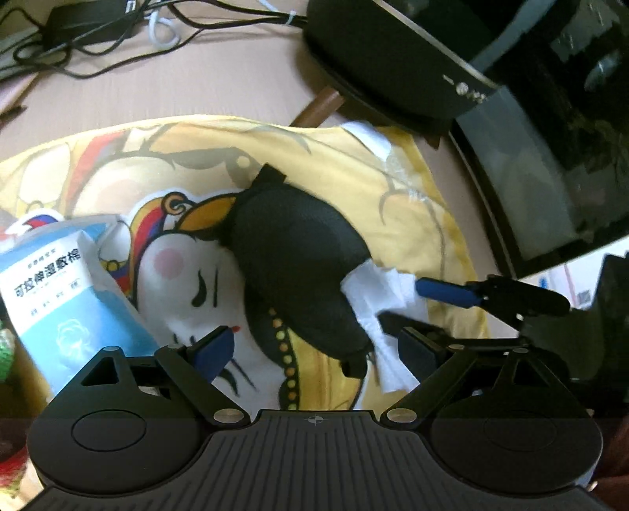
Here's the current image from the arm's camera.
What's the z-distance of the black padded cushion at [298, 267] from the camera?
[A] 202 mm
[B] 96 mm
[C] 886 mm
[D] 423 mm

[A]

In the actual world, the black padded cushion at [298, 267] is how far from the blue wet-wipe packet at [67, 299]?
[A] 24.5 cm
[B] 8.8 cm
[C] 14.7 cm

[C]

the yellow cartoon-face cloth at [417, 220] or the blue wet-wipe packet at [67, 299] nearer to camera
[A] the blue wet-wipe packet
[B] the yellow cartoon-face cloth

[A]

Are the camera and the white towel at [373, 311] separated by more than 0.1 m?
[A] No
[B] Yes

[B]

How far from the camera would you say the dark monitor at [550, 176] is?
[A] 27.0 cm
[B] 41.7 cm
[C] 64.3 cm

[A]

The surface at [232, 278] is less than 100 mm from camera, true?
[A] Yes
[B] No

[B]

